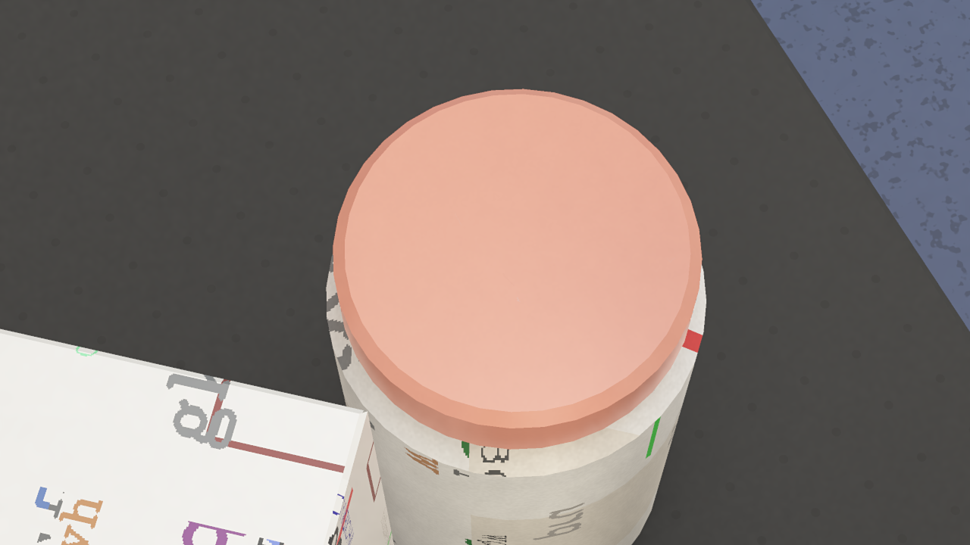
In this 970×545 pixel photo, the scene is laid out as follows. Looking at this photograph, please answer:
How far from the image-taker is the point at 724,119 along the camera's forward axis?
17.36 inches

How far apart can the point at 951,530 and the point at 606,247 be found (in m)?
0.14

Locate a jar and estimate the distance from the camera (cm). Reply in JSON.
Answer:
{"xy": [517, 319], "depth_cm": 29.4}

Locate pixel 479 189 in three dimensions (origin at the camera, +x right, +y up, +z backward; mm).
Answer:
(-1, 13, -302)

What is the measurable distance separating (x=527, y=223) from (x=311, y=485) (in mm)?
80

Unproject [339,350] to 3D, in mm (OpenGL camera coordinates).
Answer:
(-24, -13, -312)

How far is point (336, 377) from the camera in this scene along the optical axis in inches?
16.41

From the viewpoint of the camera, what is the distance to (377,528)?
275 millimetres

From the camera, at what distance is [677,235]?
299 millimetres

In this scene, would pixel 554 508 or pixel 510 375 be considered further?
pixel 554 508

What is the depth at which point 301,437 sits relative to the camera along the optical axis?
0.24 meters

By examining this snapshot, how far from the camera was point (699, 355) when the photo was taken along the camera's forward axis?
0.42m

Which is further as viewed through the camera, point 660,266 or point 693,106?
point 693,106

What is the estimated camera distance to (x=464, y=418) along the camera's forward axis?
289 millimetres

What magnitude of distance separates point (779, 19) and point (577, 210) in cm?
97.3

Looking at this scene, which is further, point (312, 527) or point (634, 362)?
point (634, 362)

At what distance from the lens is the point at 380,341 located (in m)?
0.29

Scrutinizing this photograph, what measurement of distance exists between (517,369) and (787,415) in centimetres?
13.8
